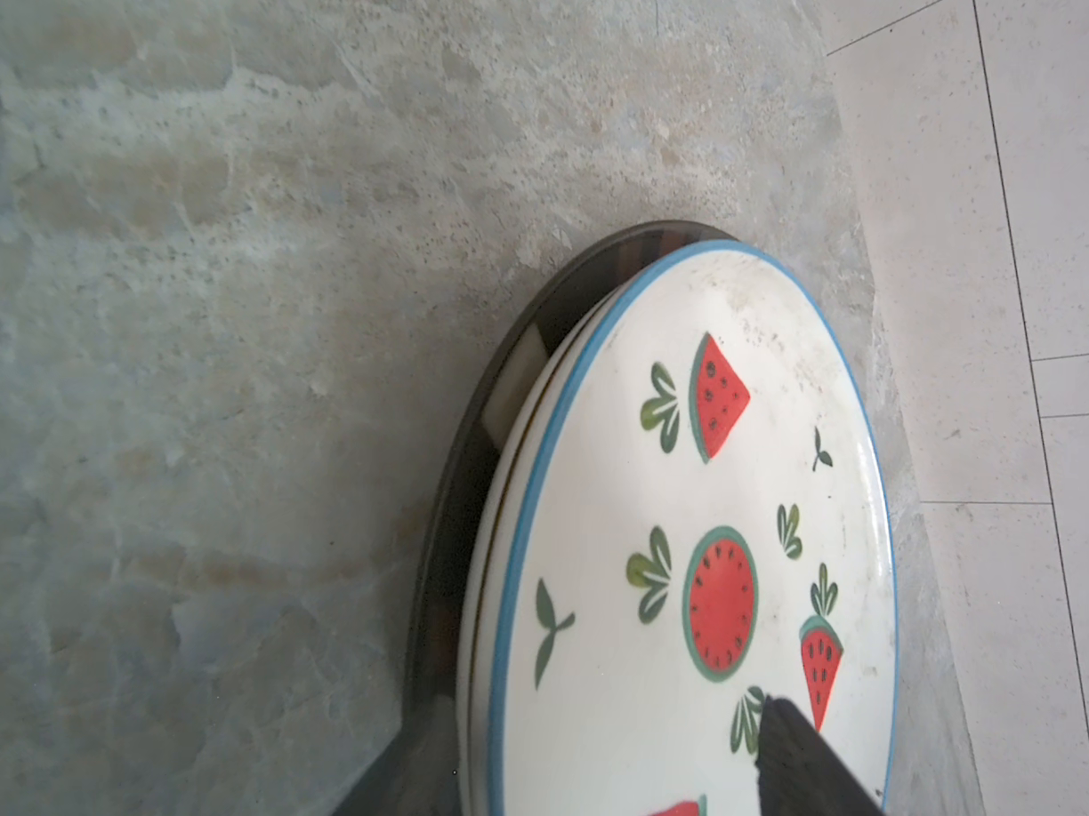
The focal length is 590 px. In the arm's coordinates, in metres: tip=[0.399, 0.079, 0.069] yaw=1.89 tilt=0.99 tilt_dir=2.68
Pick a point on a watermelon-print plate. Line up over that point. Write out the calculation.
Watermelon-print plate: at (693, 561)
Where the gripper would land: (506, 703)
Offset right in the picture ≈ 0.066 m
Offset up in the picture ≈ 0.018 m
Picture right, in the arm's axes = (cos(yaw), sin(yaw)) = (cos(1.89), sin(1.89)) = (-0.314, 0.949)
Picture up, in the arm's axes = (-sin(yaw), cos(yaw)) = (-0.949, -0.314)
Move = offset right · picture right + offset up · picture up = 0.066 · (-0.314, 0.949) + 0.018 · (-0.949, -0.314) = (-0.038, 0.057) m
Goal = tip + move = (0.399, 0.079) + (-0.038, 0.057) = (0.361, 0.136) m
Length of the move = √((-0.038)² + 0.057²) = 0.069 m
Lined up already (within 0.02 m)? 0.069 ≥ 0.02, so no
